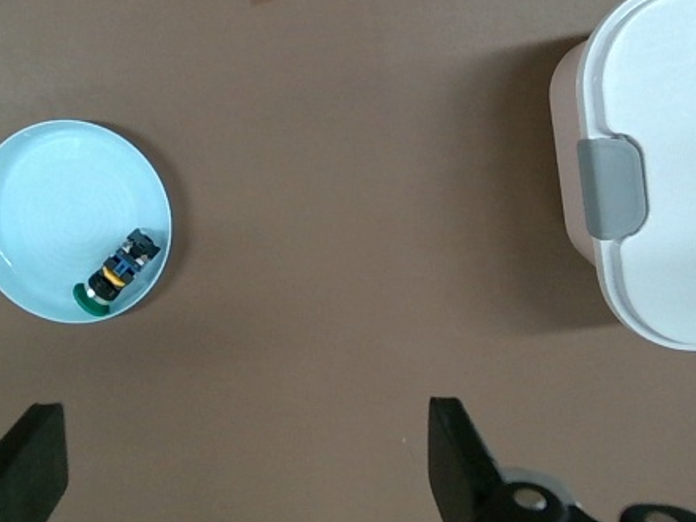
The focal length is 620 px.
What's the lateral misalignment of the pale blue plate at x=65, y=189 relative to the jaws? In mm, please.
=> left 194 millimeters
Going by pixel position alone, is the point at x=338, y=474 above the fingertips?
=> no
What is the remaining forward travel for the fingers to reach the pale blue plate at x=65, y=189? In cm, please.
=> 39.5 centimeters
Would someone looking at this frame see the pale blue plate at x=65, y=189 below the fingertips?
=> no
